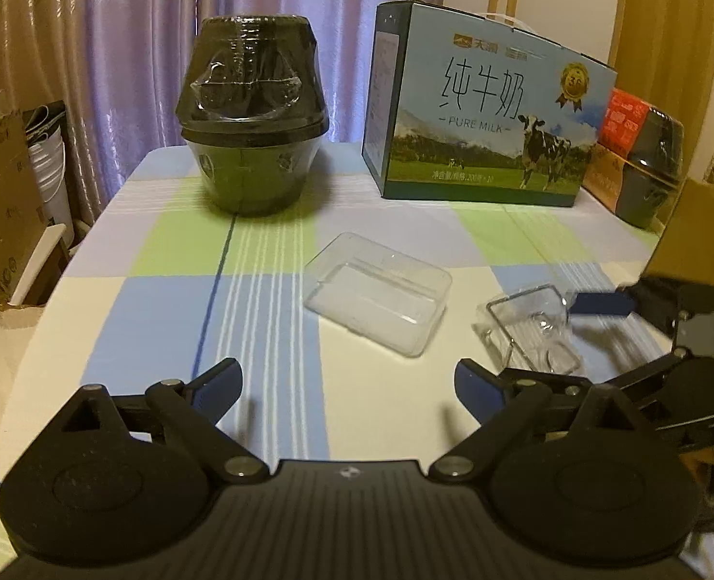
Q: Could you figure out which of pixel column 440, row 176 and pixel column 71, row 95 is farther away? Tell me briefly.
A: That would be pixel column 71, row 95.
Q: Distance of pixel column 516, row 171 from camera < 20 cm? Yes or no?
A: No.
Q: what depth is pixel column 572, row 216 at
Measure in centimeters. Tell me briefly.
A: Depth: 39.6 cm.
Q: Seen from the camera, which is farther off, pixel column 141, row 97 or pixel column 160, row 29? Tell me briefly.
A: Pixel column 141, row 97.
